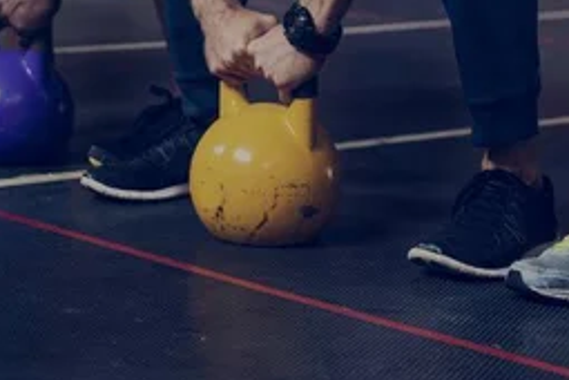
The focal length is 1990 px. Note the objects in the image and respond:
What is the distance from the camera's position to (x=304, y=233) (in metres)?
3.29

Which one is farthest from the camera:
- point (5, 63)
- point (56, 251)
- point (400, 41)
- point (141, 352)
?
point (400, 41)

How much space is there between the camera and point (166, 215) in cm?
357

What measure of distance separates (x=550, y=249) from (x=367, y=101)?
73.3 inches

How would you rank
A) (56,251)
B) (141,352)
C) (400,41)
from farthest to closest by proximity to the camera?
1. (400,41)
2. (56,251)
3. (141,352)

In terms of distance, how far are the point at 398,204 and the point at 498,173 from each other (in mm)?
491

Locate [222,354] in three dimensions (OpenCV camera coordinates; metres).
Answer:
(-0.08, 0.22, 2.69)

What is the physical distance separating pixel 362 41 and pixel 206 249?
2.78 metres

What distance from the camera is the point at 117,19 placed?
6413 mm

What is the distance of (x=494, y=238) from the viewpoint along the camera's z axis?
10.3 ft

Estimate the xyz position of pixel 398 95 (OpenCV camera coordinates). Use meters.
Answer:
(0.28, -0.24, 4.99)

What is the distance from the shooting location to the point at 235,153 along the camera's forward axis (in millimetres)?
3215

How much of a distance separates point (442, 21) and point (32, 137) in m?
2.84

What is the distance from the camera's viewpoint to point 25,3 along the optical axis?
380 centimetres

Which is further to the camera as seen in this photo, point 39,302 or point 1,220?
point 1,220

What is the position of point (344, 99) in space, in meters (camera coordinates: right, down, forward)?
(0.15, -0.22, 4.91)

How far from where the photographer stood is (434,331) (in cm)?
283

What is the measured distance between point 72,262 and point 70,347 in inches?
19.5

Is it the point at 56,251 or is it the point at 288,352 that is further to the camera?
the point at 56,251

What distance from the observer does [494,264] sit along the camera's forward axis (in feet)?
10.2

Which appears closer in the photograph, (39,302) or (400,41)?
(39,302)

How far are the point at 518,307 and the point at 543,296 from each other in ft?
0.13

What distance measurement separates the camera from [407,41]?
601cm
